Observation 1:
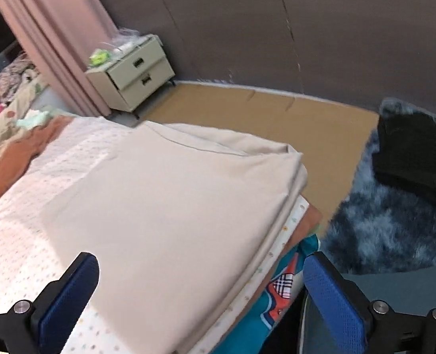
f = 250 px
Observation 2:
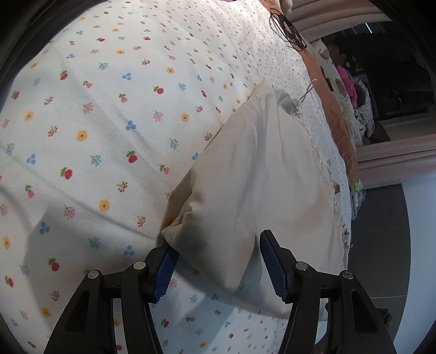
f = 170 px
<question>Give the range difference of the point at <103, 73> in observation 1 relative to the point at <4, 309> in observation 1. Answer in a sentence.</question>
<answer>The depth offset of the point at <103, 73> in observation 1 relative to the point at <4, 309> in observation 1 is 93.6 centimeters.</answer>
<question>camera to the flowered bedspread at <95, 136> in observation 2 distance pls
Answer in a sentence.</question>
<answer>The flowered bedspread at <95, 136> in observation 2 has a depth from the camera of 7.8 centimeters.</answer>
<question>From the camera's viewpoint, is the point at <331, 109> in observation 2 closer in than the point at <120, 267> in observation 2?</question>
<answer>nope</answer>
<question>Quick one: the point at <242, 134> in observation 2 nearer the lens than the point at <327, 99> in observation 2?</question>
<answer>yep</answer>
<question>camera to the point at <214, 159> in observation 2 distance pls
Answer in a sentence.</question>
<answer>The depth of the point at <214, 159> in observation 2 is 11.1 centimeters.</answer>
